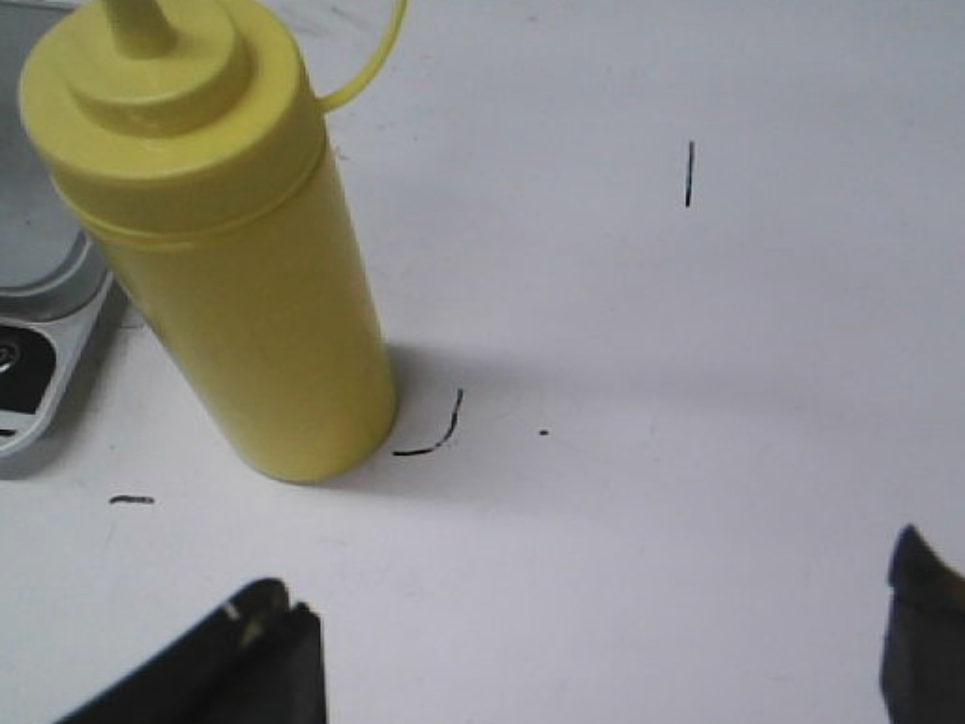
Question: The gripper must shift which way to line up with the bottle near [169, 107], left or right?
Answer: Going by the photo, left.

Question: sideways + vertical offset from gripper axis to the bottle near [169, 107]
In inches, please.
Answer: Move the gripper 3.5 inches left and 2.2 inches up.

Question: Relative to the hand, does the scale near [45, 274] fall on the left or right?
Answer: That's left.

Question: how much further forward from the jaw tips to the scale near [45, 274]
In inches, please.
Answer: Around 8.8 inches forward.

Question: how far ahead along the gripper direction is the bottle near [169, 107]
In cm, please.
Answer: I'd say 10.3 centimetres.

